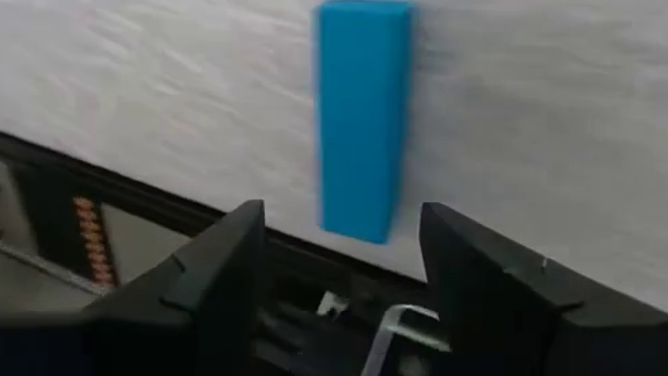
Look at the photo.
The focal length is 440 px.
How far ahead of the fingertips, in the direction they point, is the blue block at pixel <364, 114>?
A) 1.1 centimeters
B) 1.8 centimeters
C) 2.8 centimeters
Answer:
C
